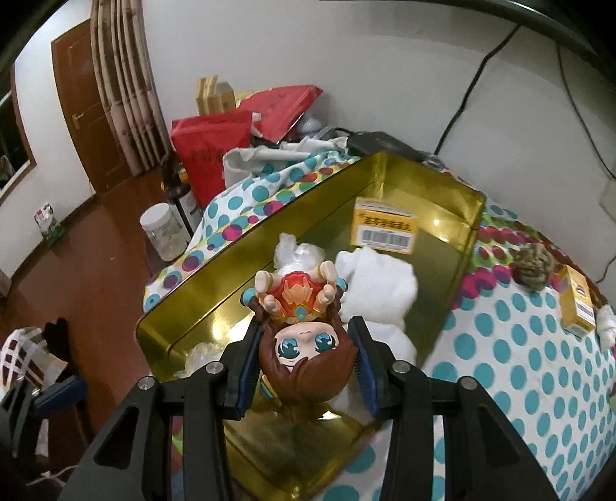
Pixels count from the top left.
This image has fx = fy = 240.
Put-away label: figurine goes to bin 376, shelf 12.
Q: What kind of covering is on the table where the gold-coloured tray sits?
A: The table is covered with a white cloth with coloured polka dots.
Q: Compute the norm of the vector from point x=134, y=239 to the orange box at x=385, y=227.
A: 65.3 inches
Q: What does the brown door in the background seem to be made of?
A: The door seems to be made of wood.
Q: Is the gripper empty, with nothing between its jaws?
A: No, the gripper is holding a small figurine.
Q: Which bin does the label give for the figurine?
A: The label gives bin 376 for the figurine.
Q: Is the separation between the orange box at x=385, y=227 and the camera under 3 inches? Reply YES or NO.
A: NO
